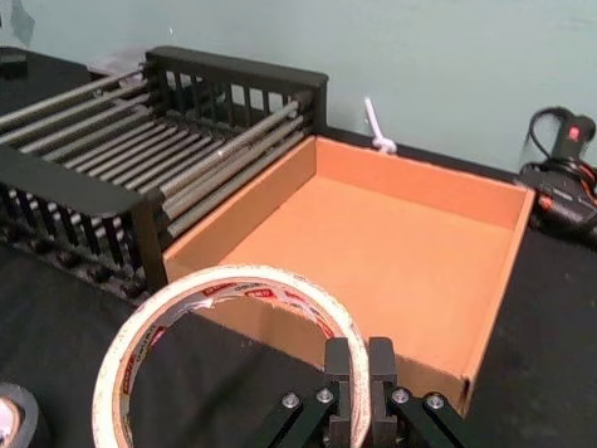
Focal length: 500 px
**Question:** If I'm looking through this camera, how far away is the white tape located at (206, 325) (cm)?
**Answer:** 32.7 centimetres

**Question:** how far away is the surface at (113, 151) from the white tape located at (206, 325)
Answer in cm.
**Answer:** 25.7 centimetres

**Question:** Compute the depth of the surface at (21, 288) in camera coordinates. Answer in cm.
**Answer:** 36.5 centimetres

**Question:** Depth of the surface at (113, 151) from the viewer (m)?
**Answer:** 0.505 metres

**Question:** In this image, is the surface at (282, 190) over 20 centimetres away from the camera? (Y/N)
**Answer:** Y

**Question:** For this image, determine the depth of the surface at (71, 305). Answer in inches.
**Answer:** 13.7 inches

